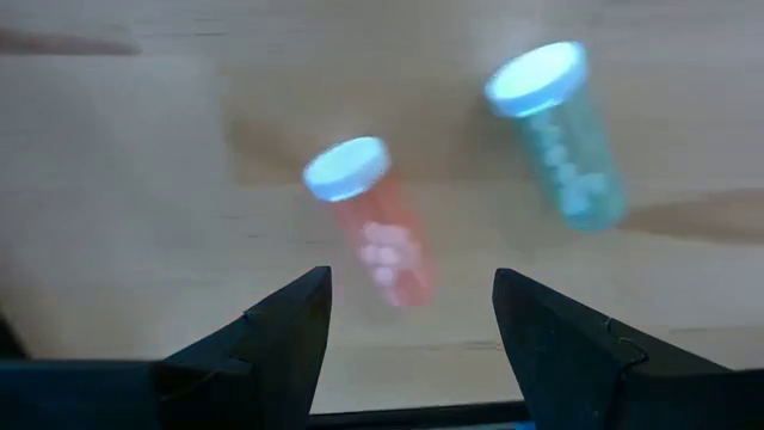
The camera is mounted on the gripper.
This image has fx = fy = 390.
Which side edge of the image does the green bottle seen at x=562, y=136 fail to be nearer to than the red-orange bottle seen at x=373, y=233, left or right?
Left.

In this photo, which way should my eyes move to go from the green bottle seen at x=562, y=136 to the red-orange bottle seen at x=373, y=233, right or left?
Left.

